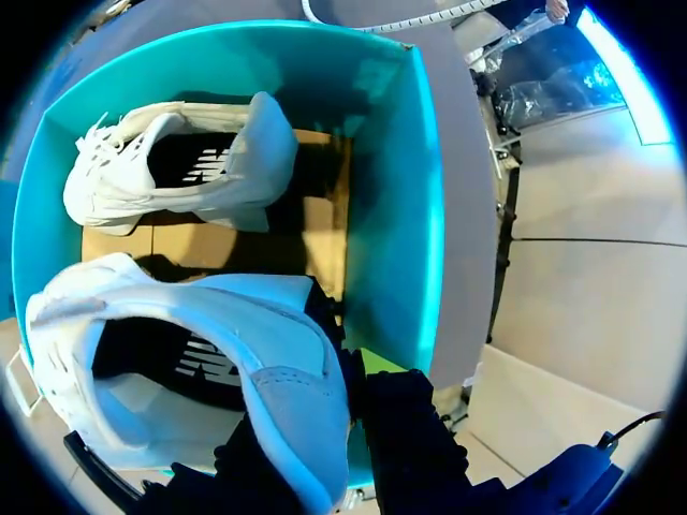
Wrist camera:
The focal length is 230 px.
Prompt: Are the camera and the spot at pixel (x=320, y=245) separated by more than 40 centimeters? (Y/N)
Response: N

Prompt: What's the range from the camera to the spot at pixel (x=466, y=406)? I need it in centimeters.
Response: It's about 120.8 centimeters away.

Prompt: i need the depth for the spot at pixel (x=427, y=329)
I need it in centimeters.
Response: 9.9 centimeters or so.

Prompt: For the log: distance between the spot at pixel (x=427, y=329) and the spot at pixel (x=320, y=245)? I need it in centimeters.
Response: Somewhere around 14.5 centimeters.

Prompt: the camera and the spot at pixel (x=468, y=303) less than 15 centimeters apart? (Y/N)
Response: N

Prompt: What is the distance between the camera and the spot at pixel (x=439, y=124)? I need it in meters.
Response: Around 0.256 meters.

